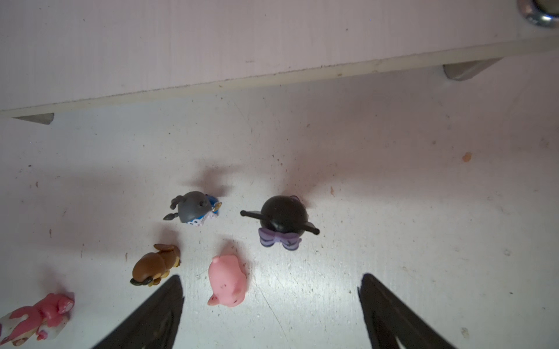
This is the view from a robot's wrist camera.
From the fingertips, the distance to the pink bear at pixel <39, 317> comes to 12.4 in.
